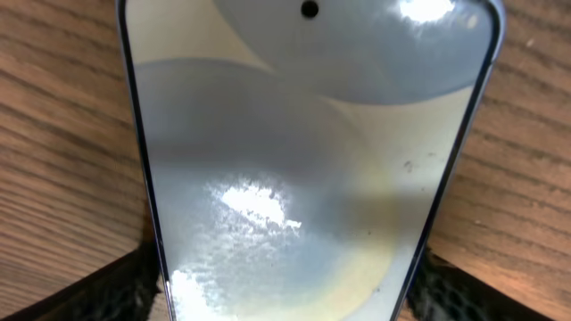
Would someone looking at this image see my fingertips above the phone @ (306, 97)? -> No.
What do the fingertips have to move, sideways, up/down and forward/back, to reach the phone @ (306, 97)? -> I'd say 1 cm right, 6 cm up and 1 cm back.
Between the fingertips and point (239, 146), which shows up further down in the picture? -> In the picture, the fingertips appear further down.
